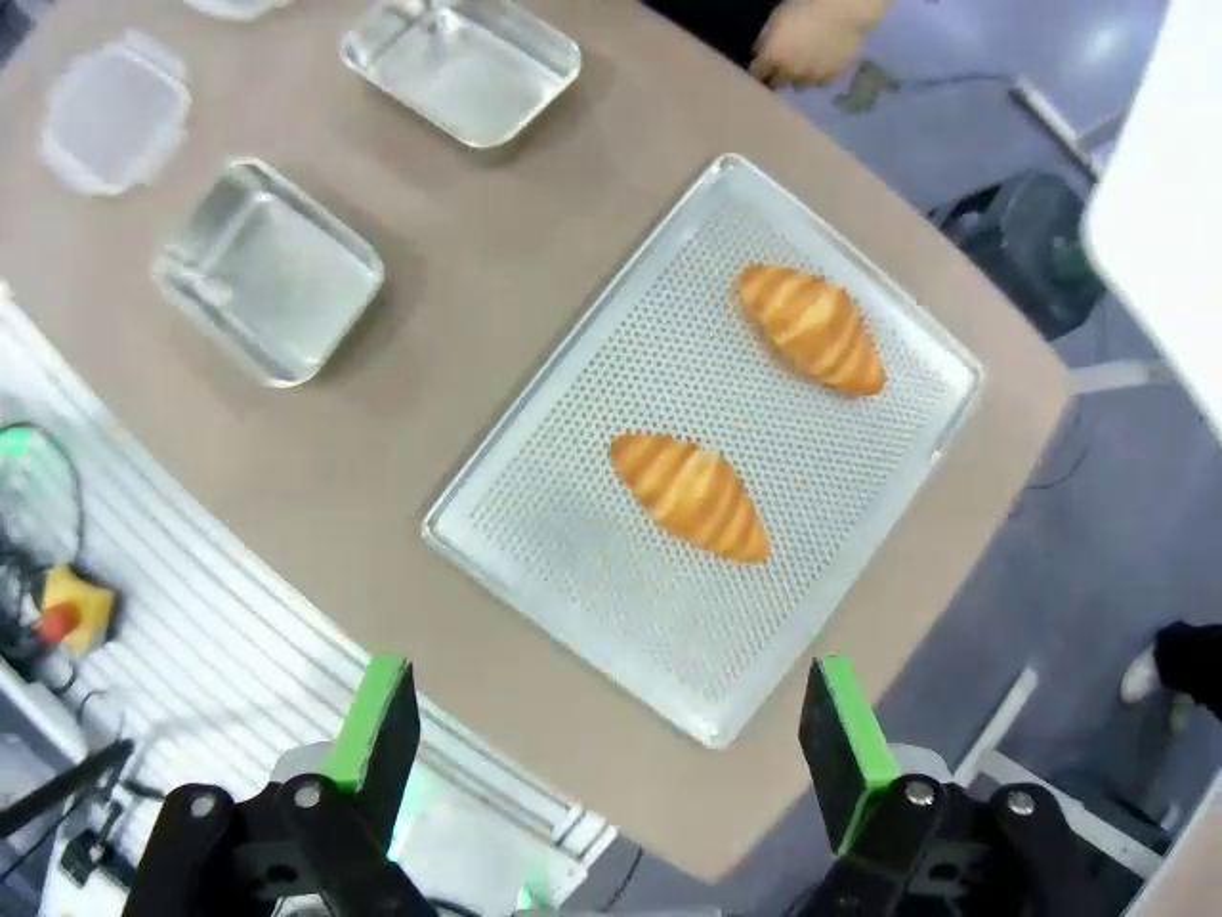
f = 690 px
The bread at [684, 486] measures seven centimetres across.
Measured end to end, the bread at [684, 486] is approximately fourteen centimetres.
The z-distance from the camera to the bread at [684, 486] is fifty centimetres.
